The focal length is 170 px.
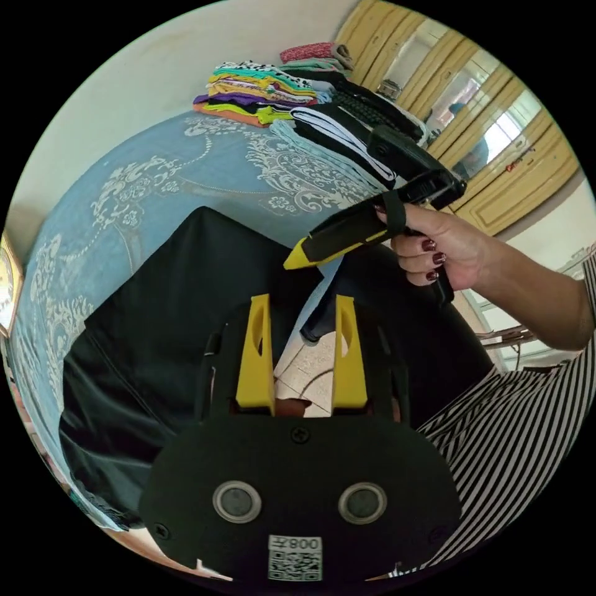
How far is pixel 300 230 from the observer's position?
35.8cm

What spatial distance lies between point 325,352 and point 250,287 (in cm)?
72.1

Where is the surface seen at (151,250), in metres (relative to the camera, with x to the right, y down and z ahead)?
(-0.306, -0.107, 0.271)

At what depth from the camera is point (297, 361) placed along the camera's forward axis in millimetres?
859

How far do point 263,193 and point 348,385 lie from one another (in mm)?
439

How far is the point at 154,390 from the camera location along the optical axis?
19.9cm

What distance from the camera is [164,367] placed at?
21.4 centimetres

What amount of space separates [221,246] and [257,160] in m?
0.341

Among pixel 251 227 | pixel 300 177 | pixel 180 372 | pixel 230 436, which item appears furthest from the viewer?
pixel 300 177

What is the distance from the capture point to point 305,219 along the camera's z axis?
1.216 feet

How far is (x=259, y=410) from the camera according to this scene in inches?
2.40

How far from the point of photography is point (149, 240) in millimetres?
274

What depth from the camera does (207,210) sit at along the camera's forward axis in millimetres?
283

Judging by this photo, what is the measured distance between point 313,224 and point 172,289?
31.4cm

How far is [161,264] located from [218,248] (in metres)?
0.112

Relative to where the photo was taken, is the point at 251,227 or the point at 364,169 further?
the point at 364,169

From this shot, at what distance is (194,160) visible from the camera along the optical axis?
0.356 meters

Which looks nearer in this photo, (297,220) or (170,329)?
(170,329)

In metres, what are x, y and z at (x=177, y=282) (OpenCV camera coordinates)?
(-0.205, -0.034, 0.250)

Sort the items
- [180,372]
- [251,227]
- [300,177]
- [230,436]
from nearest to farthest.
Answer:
[230,436] < [180,372] < [251,227] < [300,177]

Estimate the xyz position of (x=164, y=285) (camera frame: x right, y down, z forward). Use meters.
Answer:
(-0.231, -0.029, 0.243)

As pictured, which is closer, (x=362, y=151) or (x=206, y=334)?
(x=206, y=334)

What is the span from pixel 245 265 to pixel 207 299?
0.084 m
